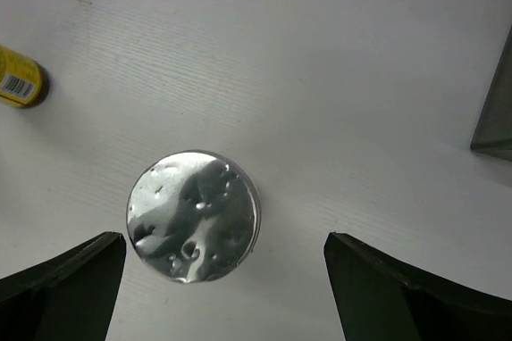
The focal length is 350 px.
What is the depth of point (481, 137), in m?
0.262
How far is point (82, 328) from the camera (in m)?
0.109
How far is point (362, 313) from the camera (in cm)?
11.0
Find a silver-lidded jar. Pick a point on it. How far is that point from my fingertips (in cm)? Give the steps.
Where the fingertips would meet: pixel (223, 240), depth ≈ 14.9 cm
Silver-lidded jar: pixel (193, 216), depth ≈ 14.8 cm
Ahead = object depth − fingertip depth = 14.8 − 14.9 = -0.1 cm
Right of the fingertips ≈ -1.2 cm
Down from the fingertips ≈ -1.0 cm
Total distance = √(ahead² + right² + down²) = √((-0.1)² + (-1.2)² + (-1.0)²) = 1.6 cm
